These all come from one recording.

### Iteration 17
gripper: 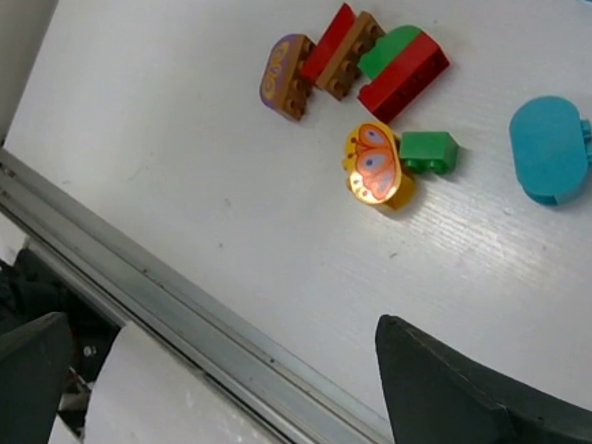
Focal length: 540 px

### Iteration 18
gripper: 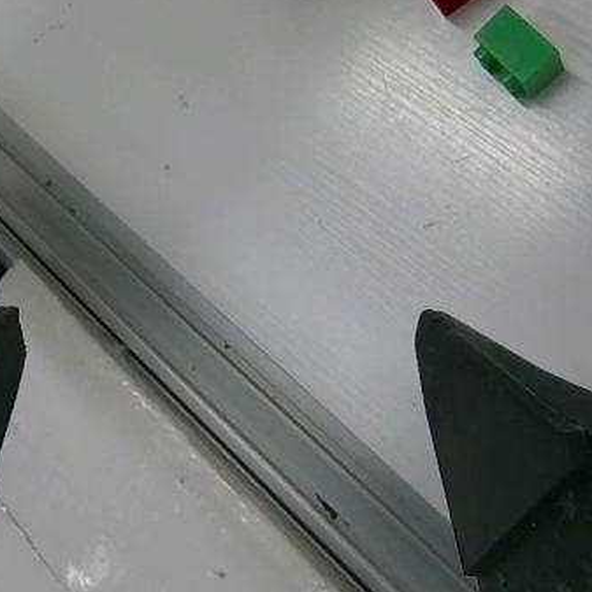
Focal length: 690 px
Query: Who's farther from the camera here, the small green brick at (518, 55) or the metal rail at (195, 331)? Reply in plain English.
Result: The metal rail.
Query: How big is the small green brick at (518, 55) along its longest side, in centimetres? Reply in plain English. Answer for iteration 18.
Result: Looks like 3.9 cm.
